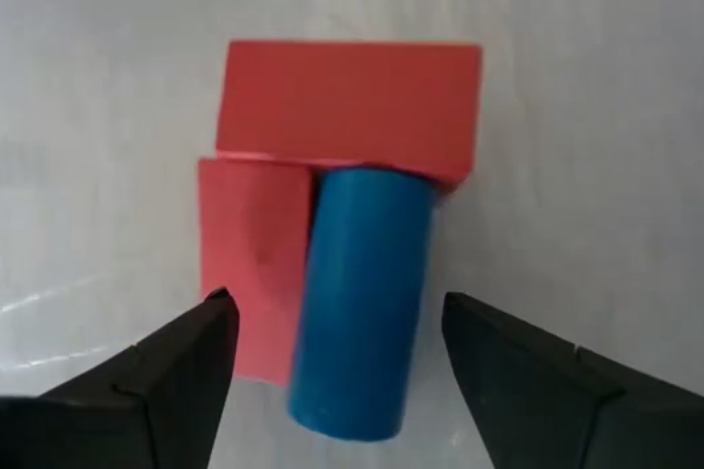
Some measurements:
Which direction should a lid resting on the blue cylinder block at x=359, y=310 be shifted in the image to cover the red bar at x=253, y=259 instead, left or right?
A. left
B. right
A. left
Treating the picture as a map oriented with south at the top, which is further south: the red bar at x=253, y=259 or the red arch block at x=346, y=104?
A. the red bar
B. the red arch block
B. the red arch block
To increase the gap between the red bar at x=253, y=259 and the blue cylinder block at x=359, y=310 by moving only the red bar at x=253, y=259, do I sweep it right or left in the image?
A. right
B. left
B. left
